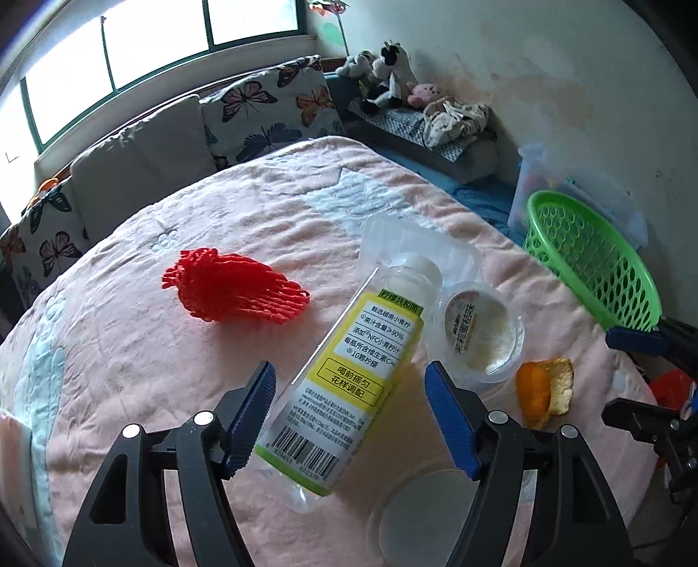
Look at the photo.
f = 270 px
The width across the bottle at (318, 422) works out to 4 centimeters.
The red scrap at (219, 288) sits 18 centimeters from the camera.
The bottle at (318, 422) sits 11 centimeters from the camera.
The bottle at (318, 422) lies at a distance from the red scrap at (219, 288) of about 13 centimeters.
